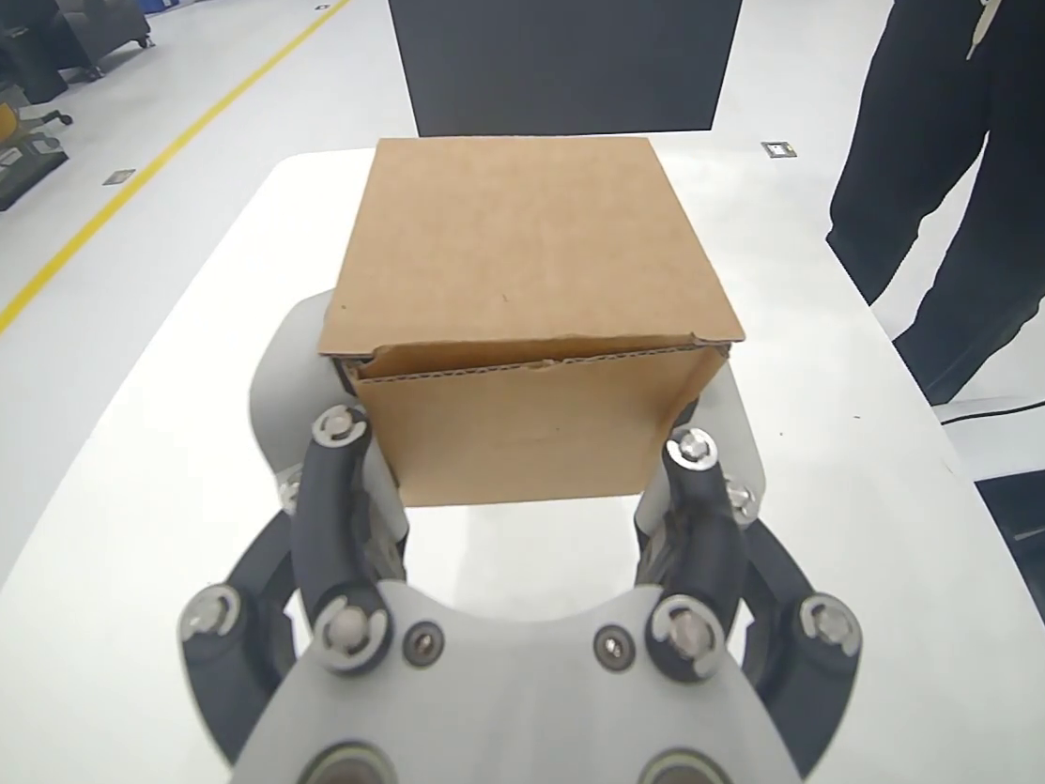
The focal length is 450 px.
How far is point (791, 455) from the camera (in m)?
0.272
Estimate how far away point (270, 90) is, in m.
2.680
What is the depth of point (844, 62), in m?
2.428
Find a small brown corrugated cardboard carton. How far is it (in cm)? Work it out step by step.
Location: (527, 317)
Endpoints: (324, 325), (733, 313)
Span in the image = sqrt((733 - 324)^2 + (325 - 313)^2) = 409 px
Physical span: about 8.3 cm
Distance from the camera = focal length * physical span / span in the image = 450 * 8.3 / 409 = 9.1 cm
